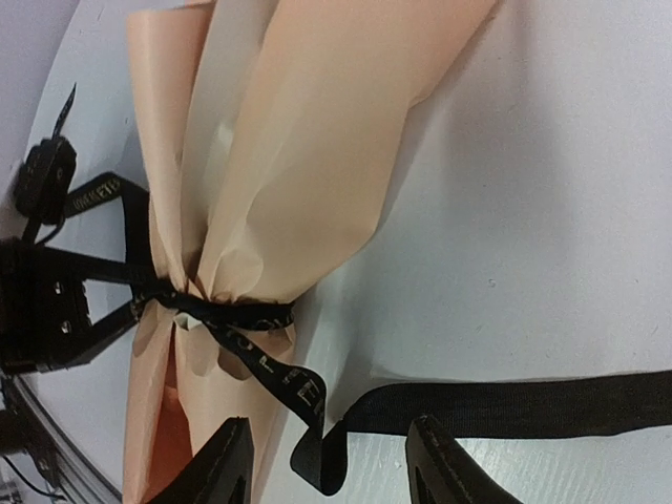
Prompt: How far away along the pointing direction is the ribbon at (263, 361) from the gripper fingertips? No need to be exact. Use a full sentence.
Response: In the pointing direction, the distance still to close between the jaws and the ribbon at (263, 361) is 1 inch.

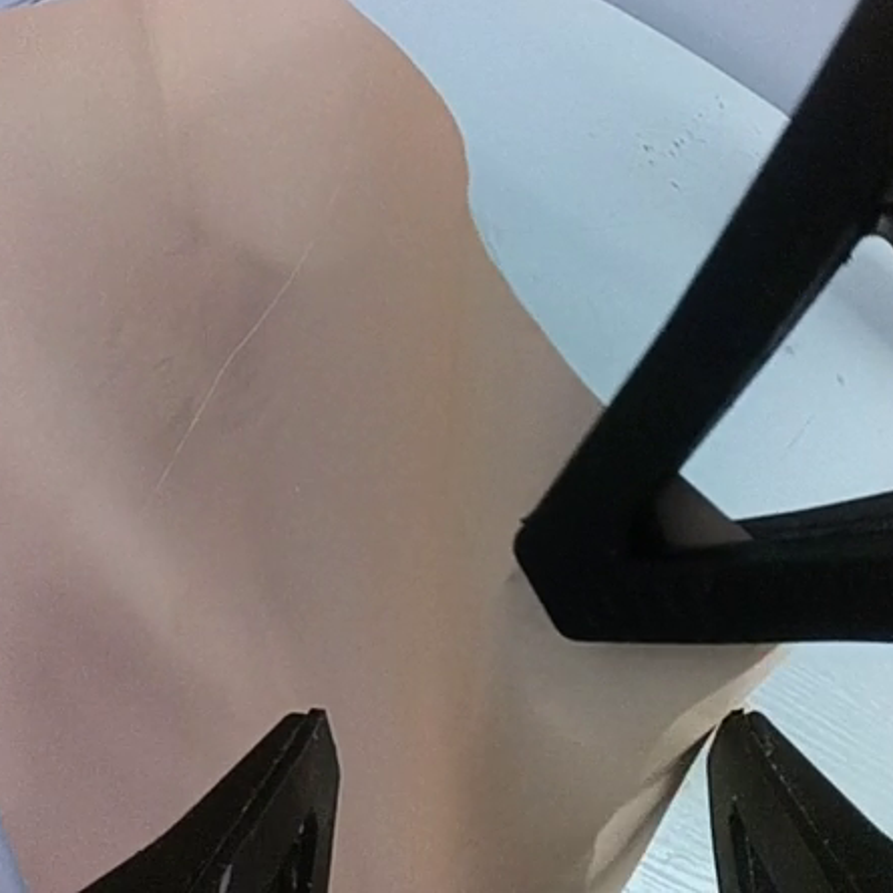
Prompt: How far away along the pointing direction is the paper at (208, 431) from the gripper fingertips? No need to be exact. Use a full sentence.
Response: In the pointing direction, the distance still to close between the jaws and the paper at (208, 431) is 6 inches.

